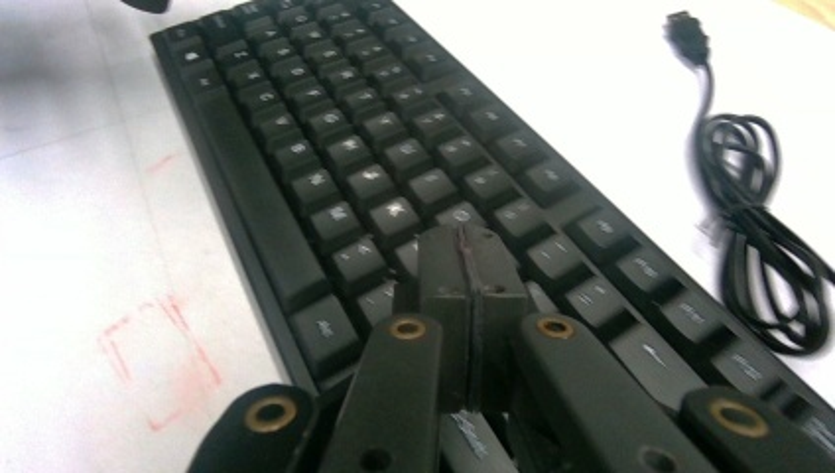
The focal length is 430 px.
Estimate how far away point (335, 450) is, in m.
0.048
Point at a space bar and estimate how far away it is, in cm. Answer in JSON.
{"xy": [288, 259], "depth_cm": 14.6}
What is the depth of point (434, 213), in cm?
15.6
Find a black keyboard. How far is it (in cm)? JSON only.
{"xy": [361, 144], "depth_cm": 17.3}
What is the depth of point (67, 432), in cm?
13.1
